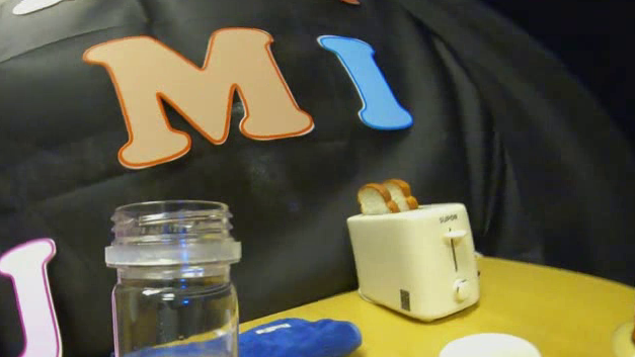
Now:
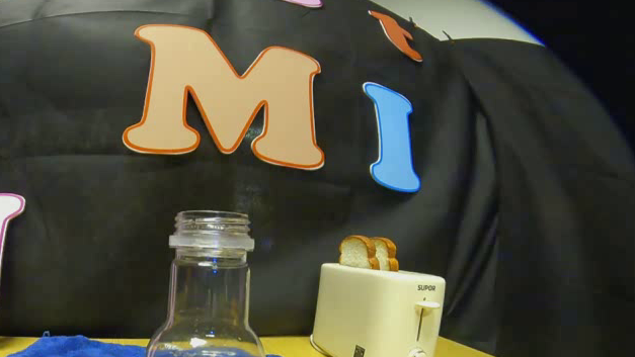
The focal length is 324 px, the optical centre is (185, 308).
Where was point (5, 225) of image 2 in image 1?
[44, 269]
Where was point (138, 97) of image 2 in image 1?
[116, 117]
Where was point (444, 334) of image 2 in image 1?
[487, 254]
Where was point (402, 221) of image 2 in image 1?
[409, 156]
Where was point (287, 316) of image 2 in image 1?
[332, 273]
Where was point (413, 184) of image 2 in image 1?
[406, 119]
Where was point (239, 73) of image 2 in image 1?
[199, 65]
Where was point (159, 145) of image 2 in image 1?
[155, 155]
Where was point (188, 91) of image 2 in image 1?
[160, 97]
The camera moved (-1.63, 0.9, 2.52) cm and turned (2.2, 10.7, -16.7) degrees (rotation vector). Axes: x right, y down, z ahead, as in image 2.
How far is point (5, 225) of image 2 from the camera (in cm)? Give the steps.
Same point in image 1: (44, 269)
Lens distortion: too large to triangulate
Estimated depth ≈ 43.7 cm
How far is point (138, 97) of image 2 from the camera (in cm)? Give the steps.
Same point in image 1: (116, 117)
Lens distortion: too large to triangulate
Estimated depth ≈ 40.9 cm
